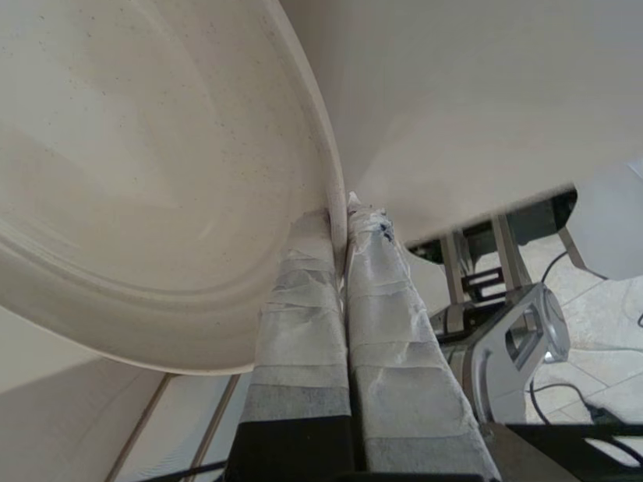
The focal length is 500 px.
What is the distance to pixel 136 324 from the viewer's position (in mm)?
235

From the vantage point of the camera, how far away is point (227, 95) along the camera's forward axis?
0.527 feet

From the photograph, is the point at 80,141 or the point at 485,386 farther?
the point at 485,386

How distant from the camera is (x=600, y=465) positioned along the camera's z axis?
1.041 ft

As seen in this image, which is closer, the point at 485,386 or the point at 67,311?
the point at 67,311

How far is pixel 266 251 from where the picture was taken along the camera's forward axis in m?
0.197

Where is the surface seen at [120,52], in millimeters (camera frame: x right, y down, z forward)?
(-69, -65, 170)

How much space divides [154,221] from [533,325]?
2.012ft

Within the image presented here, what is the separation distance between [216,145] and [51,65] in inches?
2.82

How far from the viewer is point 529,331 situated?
2.240 feet

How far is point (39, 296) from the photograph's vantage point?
9.21 inches

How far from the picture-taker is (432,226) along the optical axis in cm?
20.4

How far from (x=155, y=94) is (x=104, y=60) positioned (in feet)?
0.071

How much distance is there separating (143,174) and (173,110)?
0.040 meters

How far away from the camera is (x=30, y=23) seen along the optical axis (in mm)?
173

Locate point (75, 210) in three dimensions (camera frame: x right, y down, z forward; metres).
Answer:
(-0.113, -0.014, 0.226)

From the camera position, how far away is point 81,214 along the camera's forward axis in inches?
8.92

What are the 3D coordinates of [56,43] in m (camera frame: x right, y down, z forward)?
(-0.095, -0.071, 0.176)

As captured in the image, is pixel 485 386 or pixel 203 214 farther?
pixel 485 386

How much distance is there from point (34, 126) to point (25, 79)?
0.021m

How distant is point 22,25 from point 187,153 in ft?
0.236
